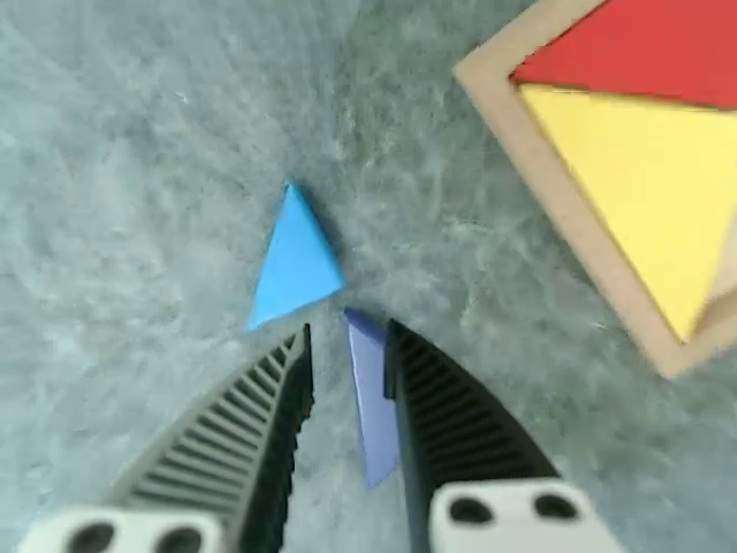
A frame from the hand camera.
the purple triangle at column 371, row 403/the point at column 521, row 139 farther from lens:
purple triangle at column 371, row 403
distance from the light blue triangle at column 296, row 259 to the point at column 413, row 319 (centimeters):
4
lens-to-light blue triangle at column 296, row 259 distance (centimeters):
16
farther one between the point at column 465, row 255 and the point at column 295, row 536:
point at column 295, row 536
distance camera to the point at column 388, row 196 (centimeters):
16
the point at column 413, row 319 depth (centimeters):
17
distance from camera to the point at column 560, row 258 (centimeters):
17
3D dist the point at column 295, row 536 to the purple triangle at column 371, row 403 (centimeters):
7
